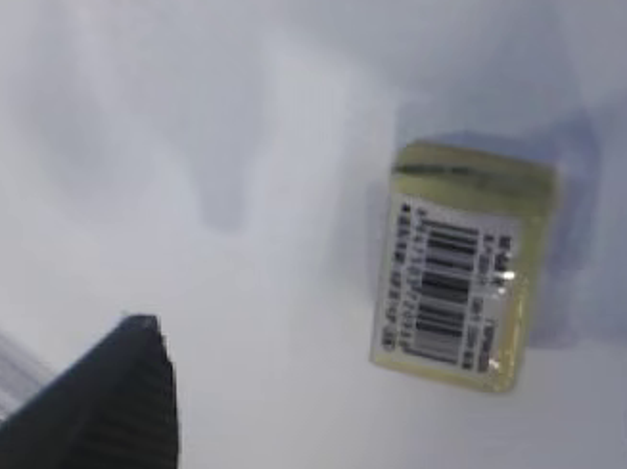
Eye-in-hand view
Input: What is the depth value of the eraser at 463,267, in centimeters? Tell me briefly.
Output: From where the picture was taken, the eraser at 463,267 is about 12.9 cm away.
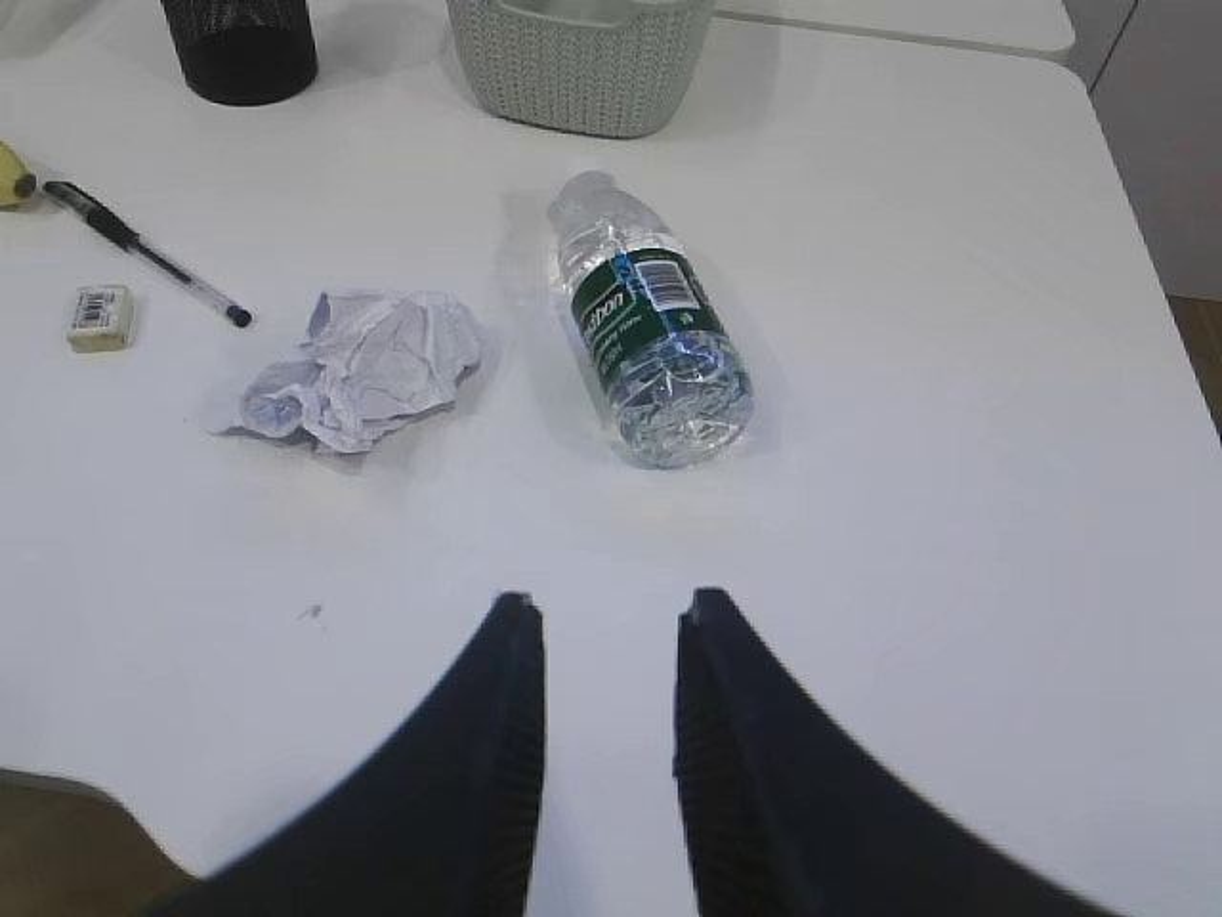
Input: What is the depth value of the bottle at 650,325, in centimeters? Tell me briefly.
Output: From where the picture was taken, the bottle at 650,325 is about 39.5 cm away.
